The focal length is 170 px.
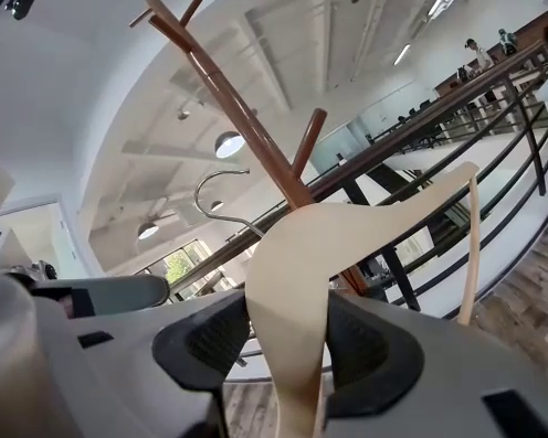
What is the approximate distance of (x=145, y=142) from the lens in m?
2.740

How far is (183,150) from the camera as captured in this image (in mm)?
3877

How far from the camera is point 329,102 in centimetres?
495.8

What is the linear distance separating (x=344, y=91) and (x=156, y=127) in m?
5.897

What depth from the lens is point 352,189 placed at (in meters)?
0.633

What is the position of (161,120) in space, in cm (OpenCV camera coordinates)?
(-216.4, -182.3, 259.0)

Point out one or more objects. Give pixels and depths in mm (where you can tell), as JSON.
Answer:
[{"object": "brown coat rack", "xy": [252, 127], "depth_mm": 210}, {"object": "metal hook", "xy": [196, 195]}, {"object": "hanger", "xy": [307, 262]}]

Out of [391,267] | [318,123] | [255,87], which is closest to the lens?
[318,123]

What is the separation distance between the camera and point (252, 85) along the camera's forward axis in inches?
133.52

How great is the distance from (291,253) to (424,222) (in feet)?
2.513

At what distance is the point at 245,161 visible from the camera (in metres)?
6.097

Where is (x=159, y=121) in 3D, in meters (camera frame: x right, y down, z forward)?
(-2.208, -1.803, 2.586)

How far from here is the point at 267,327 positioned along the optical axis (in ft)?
0.292

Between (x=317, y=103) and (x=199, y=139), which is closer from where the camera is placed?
(x=199, y=139)

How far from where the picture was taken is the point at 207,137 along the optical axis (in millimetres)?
4073

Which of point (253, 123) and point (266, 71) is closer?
point (253, 123)

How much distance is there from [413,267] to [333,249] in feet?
3.097

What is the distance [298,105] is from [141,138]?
4.955m
